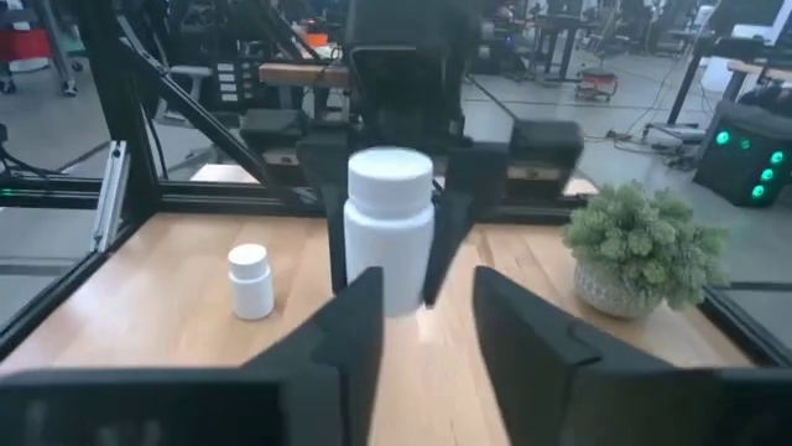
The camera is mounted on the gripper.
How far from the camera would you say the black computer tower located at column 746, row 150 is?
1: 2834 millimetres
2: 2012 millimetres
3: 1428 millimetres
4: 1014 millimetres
1

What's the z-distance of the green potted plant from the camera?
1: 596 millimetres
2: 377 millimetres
2

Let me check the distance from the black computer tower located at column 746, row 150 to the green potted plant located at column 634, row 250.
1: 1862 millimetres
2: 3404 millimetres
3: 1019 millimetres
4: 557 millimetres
2

